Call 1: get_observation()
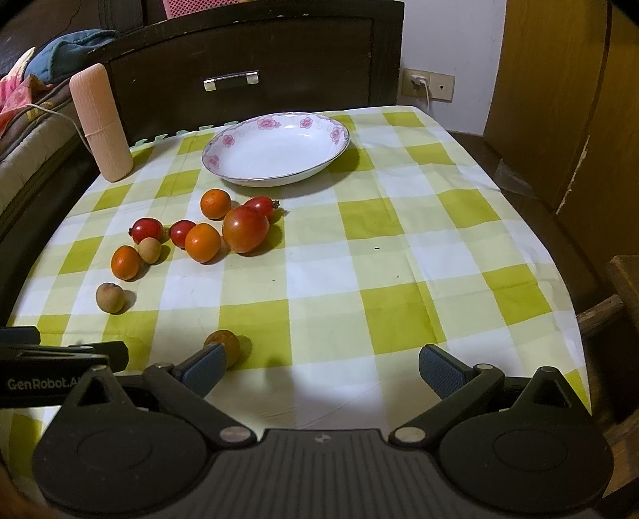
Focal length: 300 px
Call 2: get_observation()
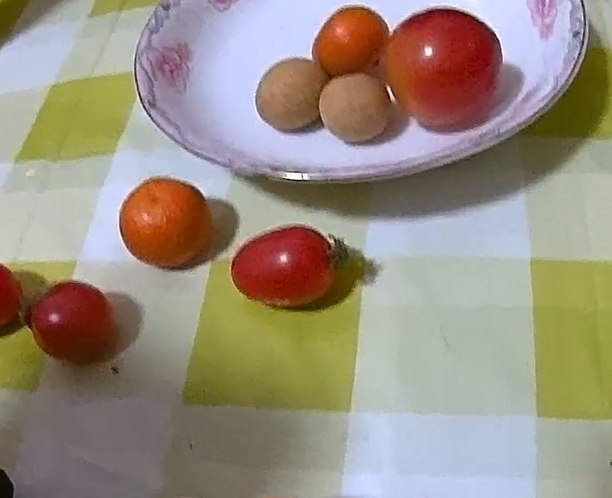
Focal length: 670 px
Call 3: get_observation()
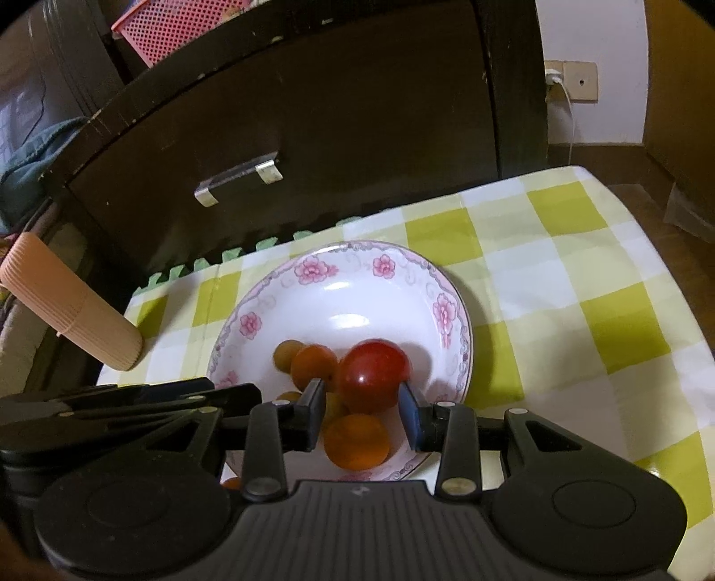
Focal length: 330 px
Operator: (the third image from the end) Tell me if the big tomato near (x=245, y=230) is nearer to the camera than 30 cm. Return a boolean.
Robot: true
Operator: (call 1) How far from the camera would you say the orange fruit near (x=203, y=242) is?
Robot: I'd estimate 24.3 cm.
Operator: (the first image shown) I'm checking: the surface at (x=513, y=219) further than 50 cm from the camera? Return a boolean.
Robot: false
